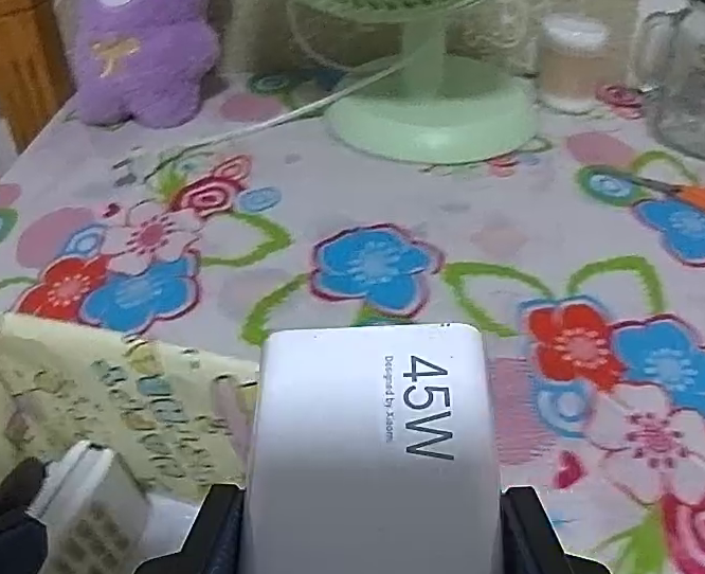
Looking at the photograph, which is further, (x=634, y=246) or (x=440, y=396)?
(x=634, y=246)

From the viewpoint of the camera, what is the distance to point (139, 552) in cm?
23.6

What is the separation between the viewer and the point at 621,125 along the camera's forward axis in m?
0.509

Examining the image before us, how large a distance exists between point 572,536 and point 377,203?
0.823 ft

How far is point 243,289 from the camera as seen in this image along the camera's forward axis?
362mm

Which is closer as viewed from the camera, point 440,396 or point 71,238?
point 440,396

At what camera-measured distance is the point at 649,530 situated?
239 mm

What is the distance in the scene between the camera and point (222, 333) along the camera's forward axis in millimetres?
337

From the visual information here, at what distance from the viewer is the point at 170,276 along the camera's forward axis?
14.74 inches

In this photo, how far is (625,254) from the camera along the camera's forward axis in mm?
377

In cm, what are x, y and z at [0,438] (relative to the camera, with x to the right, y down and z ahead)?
(-14.3, 5.9, 23.1)

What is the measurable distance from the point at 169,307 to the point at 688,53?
41.3cm

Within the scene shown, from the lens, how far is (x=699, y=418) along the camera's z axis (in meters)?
0.282

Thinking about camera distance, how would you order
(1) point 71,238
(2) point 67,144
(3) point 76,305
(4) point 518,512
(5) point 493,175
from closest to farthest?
(4) point 518,512
(3) point 76,305
(1) point 71,238
(5) point 493,175
(2) point 67,144

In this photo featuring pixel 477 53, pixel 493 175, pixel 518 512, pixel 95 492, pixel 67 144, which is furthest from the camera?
pixel 477 53

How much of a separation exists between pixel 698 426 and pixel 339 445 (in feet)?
0.787

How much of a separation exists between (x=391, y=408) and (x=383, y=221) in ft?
0.982

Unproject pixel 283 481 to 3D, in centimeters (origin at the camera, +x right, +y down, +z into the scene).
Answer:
(-1.2, 3.3, 10.9)

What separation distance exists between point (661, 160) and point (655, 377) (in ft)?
0.774

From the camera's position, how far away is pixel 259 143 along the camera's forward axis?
0.493 metres

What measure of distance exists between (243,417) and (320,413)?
87mm

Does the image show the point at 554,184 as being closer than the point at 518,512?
No

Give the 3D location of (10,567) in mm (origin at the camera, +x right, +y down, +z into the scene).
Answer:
(-75, 59, 118)
